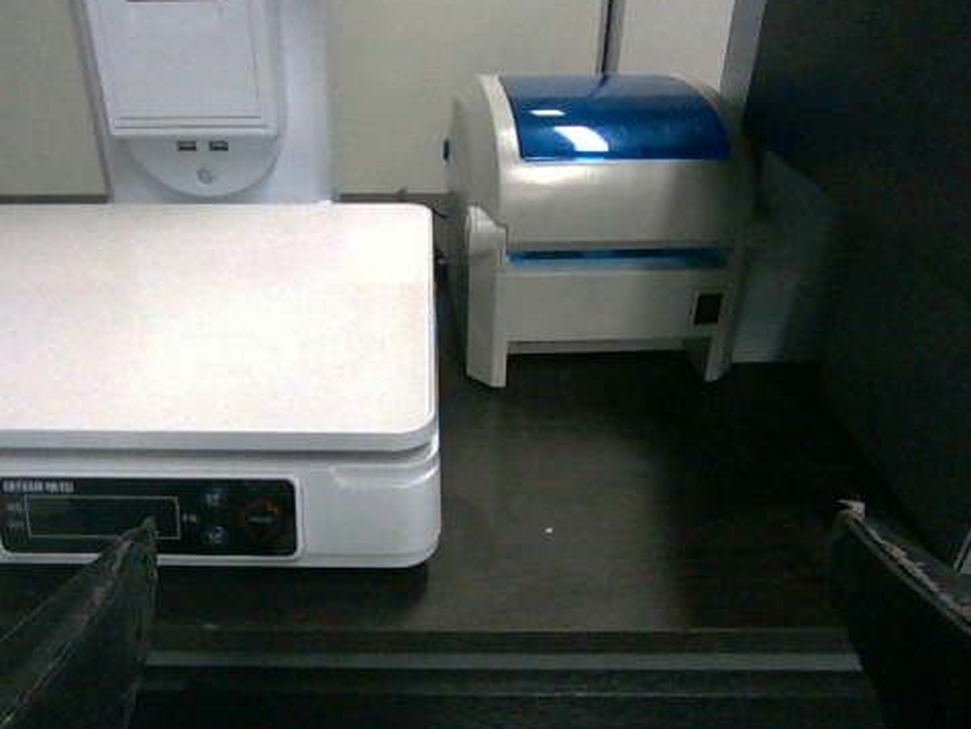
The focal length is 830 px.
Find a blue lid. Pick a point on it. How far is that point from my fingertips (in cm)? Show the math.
Where the fingertips would meet: pixel (477, 548), depth ≈ 10.1 cm
Blue lid: pixel (657, 123), depth ≈ 48.6 cm
Forward = object depth − fingertip depth = 48.6 − 10.1 = 38.5 cm
Right of the fingertips ≈ 14.1 cm
Down from the fingertips ≈ -16.3 cm
Total distance = √(forward² + right² + down²) = √(38.5² + 14.1² + (-16.3)²) = 44.1 cm
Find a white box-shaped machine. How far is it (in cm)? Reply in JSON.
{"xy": [598, 195], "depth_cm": 47.9}
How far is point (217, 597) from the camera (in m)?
0.380
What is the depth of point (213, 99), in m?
0.592
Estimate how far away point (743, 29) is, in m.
0.509
